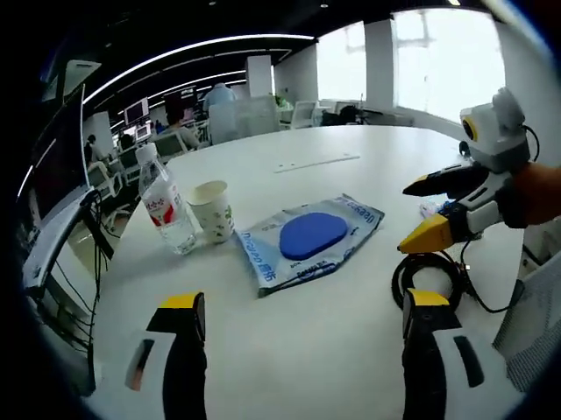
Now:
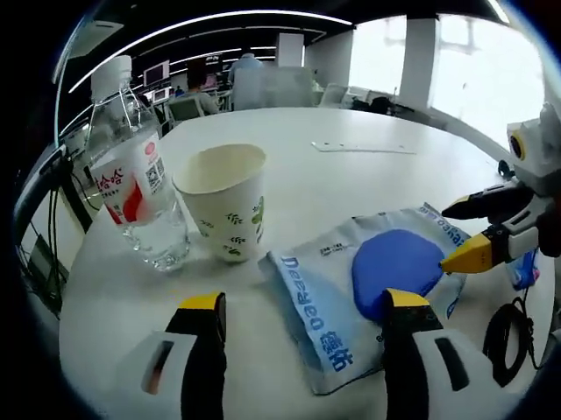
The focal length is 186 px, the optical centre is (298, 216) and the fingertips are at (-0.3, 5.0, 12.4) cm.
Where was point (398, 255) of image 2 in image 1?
[310, 226]
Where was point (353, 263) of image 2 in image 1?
[280, 233]
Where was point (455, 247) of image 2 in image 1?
[362, 218]
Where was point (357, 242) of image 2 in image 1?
[284, 222]
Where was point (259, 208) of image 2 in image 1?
[228, 210]
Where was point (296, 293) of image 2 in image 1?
[247, 246]
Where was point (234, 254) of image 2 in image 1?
[219, 236]
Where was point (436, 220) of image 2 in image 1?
[347, 203]
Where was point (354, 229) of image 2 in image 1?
[284, 216]
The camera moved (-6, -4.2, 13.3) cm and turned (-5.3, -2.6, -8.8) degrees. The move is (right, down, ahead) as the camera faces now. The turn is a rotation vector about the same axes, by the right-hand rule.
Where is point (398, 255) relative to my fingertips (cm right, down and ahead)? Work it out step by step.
Same point in image 1: (310, 226)
Lens distortion: too large to triangulate
Depth by eye ~ 14.7 cm
Right of the camera ~ 9.0 cm
Down from the camera ~ 3.5 cm
From the fingertips = (right, down, depth) - fingertips = (9.0, 3.5, 14.7) - (-0.3, 5.0, 12.4) = (9.3, -1.5, 2.3) cm
Would closing now pinch that exact spot? no
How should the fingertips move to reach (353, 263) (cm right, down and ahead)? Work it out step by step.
Same point in image 1: (280, 233)
Lens distortion: small
Corrected for the turn = (280, 233) rotated by (5.3, 2.6, 8.8) degrees = (287, 213)
Disparity in x = 287 - 353 = -66 px
Pixels from centre = 287 - 298 = -11 px
Depth = (focal length * move right - pixels from centre * move ahead) / disparity = (186 * (-6) - (-11) * 13.3) / (-66) = (-1116 - (-146.3)) / (-66) = -969.7 / (-66) = 14.7 cm
Right of the camera ~ 4.6 cm
Down from the camera ~ 4.0 cm
From the fingertips = (right, down, depth) - fingertips = (4.6, 4.0, 14.7) - (-0.3, 5.0, 12.4) = (4.9, -1.0, 2.3) cm
Would closing now pinch that exact spot? no
